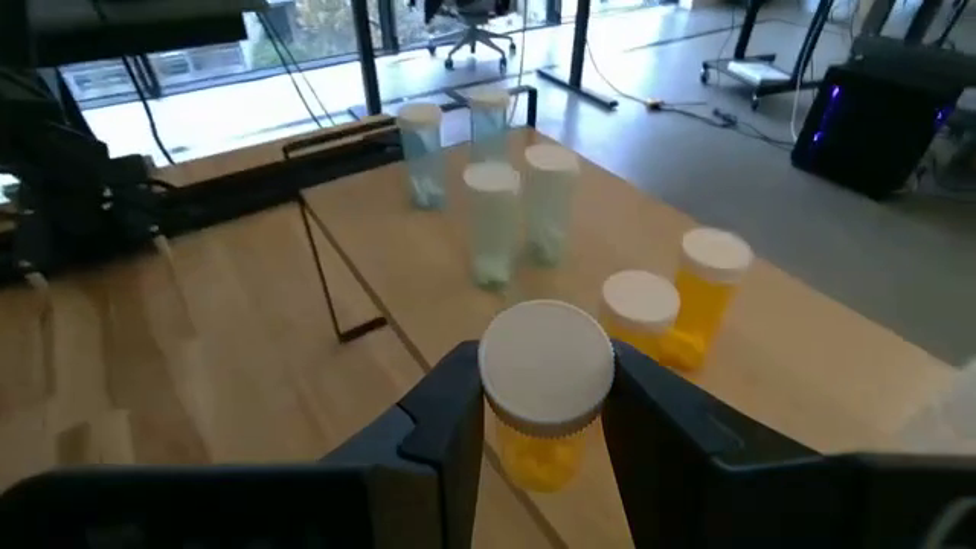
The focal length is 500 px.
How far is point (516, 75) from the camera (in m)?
3.401
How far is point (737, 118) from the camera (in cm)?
291.0
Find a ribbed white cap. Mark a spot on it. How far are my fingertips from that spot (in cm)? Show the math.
Where the fingertips would meet: at (546, 360), depth ~ 10.9 cm
Ribbed white cap: at (717, 252), depth ~ 18.7 cm
Forward = object depth - fingertip depth = 18.7 - 10.9 = 7.8 cm
Right of the fingertips ~ 7.2 cm
Down from the fingertips ~ -2.7 cm
Total distance = sqrt(forward**2 + right**2 + down**2) = sqrt(7.8**2 + 7.2**2 + (-2.7)**2) = 11.0 cm
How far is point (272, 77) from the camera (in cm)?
329.9
